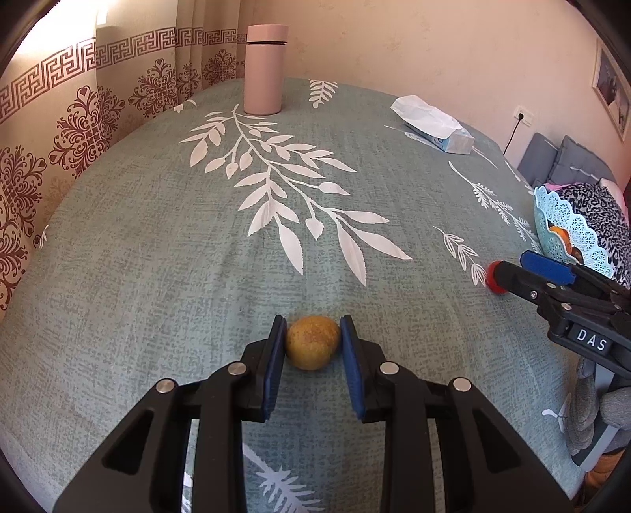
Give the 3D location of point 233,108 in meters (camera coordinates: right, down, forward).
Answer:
(-0.139, -0.268, 0.352)

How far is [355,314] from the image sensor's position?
0.14 metres

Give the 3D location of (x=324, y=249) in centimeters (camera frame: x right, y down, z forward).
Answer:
(0.9, -0.8, 17.2)

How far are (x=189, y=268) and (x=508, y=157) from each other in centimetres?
175.6

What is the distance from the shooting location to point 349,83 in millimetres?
881

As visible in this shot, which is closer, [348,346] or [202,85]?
[348,346]

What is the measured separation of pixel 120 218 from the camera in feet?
0.50

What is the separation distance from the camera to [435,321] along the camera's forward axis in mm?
143

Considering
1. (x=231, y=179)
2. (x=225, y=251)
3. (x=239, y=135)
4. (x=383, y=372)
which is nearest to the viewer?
(x=383, y=372)

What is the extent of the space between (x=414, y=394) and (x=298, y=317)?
0.274 ft

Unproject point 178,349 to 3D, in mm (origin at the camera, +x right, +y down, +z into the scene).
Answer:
(-71, 47, 109)

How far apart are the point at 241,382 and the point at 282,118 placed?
361 mm

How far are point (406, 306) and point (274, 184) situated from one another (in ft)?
0.50

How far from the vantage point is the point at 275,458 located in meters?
0.08

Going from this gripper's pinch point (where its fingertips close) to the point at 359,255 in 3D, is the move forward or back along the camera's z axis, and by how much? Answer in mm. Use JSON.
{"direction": "forward", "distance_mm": 43}

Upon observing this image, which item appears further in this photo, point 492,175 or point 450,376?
point 492,175

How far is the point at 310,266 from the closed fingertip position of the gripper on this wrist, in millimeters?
44

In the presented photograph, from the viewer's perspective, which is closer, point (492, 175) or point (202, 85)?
point (492, 175)

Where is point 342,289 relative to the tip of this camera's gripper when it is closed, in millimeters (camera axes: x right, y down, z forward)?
(19, -17, 19)

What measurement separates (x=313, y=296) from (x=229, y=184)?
0.14m

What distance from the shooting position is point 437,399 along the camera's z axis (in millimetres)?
63

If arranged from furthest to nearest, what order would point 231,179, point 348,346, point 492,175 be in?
point 492,175, point 231,179, point 348,346

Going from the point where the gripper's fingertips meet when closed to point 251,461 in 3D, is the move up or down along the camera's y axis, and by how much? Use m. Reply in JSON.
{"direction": "down", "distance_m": 0.058}

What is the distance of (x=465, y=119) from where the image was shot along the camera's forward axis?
94.8cm

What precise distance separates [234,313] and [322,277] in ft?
0.20

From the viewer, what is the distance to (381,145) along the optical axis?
308 mm

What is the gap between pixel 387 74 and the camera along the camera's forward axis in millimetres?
832
